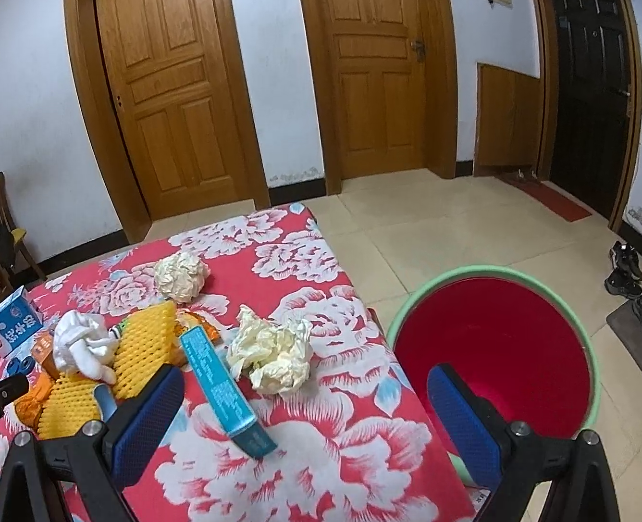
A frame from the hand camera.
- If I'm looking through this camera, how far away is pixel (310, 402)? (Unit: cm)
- Around 19.1 cm
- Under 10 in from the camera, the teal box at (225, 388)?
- Yep
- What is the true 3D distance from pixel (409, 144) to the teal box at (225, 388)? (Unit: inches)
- Around 86.9 in
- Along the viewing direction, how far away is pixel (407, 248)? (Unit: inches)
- Around 51.2 in
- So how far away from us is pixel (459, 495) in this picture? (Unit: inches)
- Around 4.7 in
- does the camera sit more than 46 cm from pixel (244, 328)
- Nope
